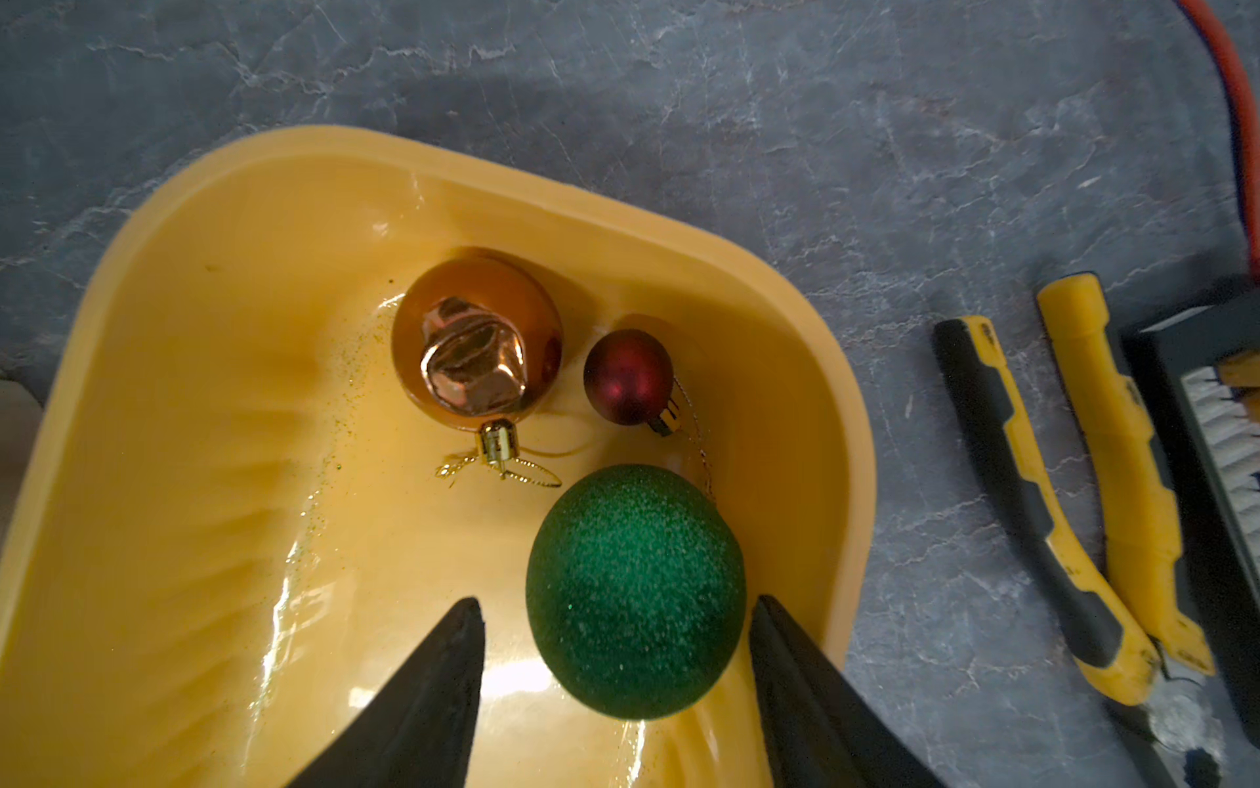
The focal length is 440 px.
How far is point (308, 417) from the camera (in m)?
0.14
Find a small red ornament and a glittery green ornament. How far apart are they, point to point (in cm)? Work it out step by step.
Small red ornament: at (627, 375), depth: about 12.3 cm
Glittery green ornament: at (636, 589), depth: about 9.2 cm
Gap in the image plane: about 4.2 cm
Depth gap = 12.3 - 9.2 = 3.1 cm
Distance = sqrt(gap in the image plane^2 + depth gap^2) = sqrt(4.2^2 + 3.1^2) = 5.2 cm
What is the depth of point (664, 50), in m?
0.16
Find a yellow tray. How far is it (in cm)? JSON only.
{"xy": [243, 548], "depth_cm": 13.0}
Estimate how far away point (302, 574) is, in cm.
14.5
